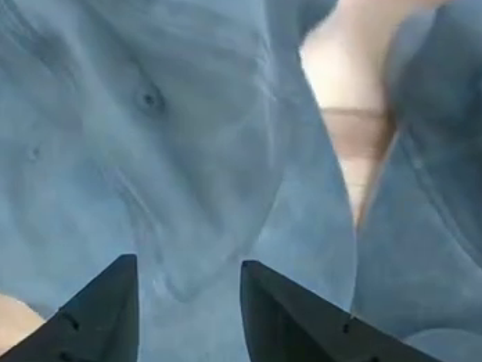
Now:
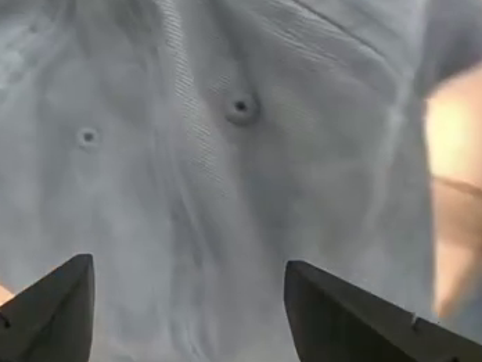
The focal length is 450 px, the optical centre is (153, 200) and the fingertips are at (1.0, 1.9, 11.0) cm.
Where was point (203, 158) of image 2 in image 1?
[129, 146]
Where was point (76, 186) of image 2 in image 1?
[37, 195]
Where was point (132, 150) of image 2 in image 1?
[74, 153]
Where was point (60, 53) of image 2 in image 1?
out of view
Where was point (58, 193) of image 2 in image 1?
[25, 204]
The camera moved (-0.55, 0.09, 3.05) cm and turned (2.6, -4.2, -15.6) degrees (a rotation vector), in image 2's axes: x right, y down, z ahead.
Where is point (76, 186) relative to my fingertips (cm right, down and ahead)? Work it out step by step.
In image 1: (37, 195)
Lens distortion: small
Corrected for the turn = (37, 195) rotated by (-2.6, 4.2, 15.6) degrees = (74, 189)
Parallax in y = 189 - 186 = 3 px, too small to triangulate
Estimated depth: about 16.6 cm
Right of the camera = (x - centre x) * depth / focal length = (76 - 153) * 16.6 / 450 = -2.8 cm
Down from the camera = (y - centre y) * depth / focal length = (186 - 200) * 16.6 / 450 = -0.5 cm
From the fingertips = (right, down, depth) - fingertips = (-2.8, -0.5, 16.6) - (1.0, 1.9, 11.0) = (-3.8, -2.4, 5.6) cm
Between the fingers? no
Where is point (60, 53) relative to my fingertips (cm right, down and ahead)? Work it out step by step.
In image 1: out of view, so can't triangulate
Estimated depth: about 15.0 cm
Right of the camera = (x - centre x) * depth / focal length = (60 - 153) * 15.0 / 450 = -3.1 cm
Down from the camera = (y - centre y) * depth / focal length = (53 - 200) * 15.0 / 450 = -4.9 cm
From the fingertips = (right, down, depth) - fingertips = (-3.1, -4.9, 15.0) - (1.0, 1.9, 11.0) = (-4.1, -6.8, 4.0) cm
Between the fingers? no
